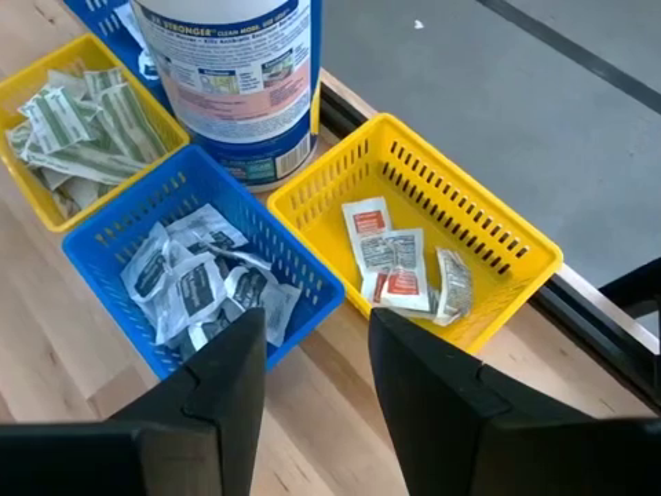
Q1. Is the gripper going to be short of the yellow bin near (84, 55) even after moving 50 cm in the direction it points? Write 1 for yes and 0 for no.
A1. 0

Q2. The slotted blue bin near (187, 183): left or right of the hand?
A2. left

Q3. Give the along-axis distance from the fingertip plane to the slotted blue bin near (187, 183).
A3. roughly 22.5 cm

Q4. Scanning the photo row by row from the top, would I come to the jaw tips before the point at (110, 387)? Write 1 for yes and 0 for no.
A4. 1

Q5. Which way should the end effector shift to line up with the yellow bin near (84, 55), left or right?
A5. left

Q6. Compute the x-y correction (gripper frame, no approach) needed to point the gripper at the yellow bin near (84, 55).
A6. 17.4 cm left, 7.6 cm up

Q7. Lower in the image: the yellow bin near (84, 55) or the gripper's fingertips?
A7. the gripper's fingertips

